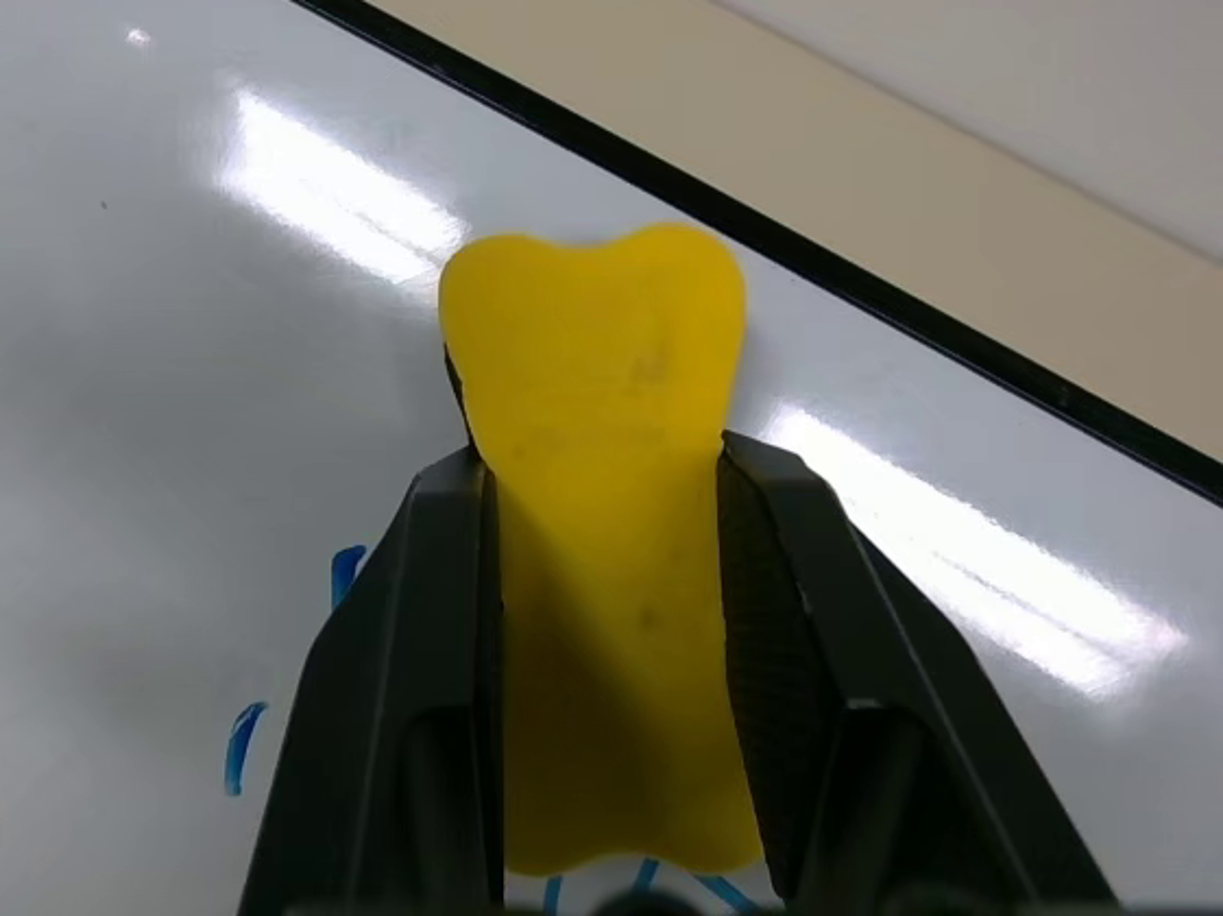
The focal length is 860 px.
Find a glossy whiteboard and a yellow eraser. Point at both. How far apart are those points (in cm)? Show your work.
Glossy whiteboard: pixel (88, 306), depth ≈ 11.7 cm
Yellow eraser: pixel (604, 500), depth ≈ 9.2 cm
Gap in the image plane ≈ 7.2 cm
Depth gap = 11.7 − 9.2 = 2.5 cm
Straight-line distance = √(gap in the image plane² + depth gap²) = √(7.2² + 2.5²) = 7.6 cm
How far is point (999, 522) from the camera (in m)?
0.107
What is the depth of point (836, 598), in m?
0.068
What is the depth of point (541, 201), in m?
0.115
